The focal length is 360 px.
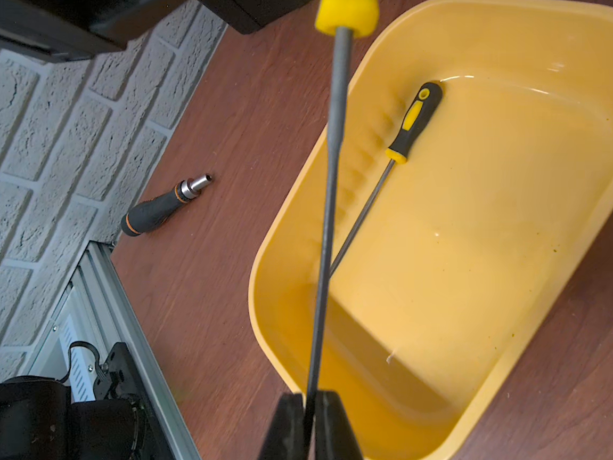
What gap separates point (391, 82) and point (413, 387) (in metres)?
0.20

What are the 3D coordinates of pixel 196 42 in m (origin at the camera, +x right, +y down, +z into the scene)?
(-0.162, -0.258, 0.519)

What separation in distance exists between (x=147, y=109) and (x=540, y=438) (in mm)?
563

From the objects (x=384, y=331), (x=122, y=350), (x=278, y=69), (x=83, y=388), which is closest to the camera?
(x=384, y=331)

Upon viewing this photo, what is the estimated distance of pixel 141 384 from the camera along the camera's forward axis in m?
0.41

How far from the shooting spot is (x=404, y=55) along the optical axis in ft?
0.82

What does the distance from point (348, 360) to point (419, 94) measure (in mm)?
191

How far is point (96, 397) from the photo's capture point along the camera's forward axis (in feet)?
1.48

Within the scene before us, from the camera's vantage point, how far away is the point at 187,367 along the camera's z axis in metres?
0.38

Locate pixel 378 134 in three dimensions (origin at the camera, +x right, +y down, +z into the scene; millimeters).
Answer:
(57, -71, 278)

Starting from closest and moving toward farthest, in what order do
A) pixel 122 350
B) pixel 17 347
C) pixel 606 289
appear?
pixel 606 289 → pixel 122 350 → pixel 17 347

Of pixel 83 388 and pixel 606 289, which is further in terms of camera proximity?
pixel 83 388

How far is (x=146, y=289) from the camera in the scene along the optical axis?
1.543 ft

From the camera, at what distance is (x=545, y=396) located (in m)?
0.20

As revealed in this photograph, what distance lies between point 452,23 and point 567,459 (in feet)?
0.80

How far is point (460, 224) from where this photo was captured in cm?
24.0

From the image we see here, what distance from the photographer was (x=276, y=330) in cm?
25.2

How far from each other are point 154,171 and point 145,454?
1.121 ft

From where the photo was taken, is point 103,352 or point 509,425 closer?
point 509,425

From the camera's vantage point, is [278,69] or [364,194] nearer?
[364,194]

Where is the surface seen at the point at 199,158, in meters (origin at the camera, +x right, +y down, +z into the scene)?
(-0.139, -0.089, 0.469)

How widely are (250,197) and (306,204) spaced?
0.14m

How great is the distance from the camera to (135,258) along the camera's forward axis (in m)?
0.51
